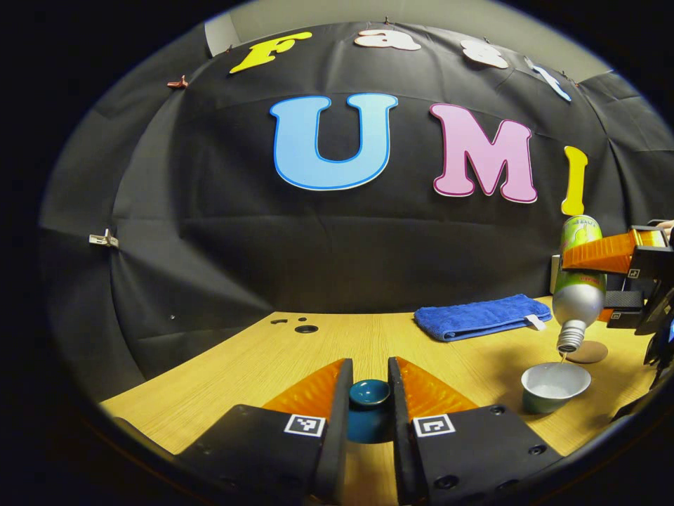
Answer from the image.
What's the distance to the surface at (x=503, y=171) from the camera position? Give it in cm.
around 47 centimeters

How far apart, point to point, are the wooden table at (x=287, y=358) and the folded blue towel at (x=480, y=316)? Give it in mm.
around 419 millimeters

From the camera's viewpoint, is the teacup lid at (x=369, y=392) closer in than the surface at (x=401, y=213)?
yes

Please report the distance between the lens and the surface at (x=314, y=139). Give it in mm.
around 494 millimeters

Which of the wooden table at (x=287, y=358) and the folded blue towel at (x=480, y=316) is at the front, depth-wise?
the wooden table

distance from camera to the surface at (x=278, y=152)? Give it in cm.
around 51 centimeters

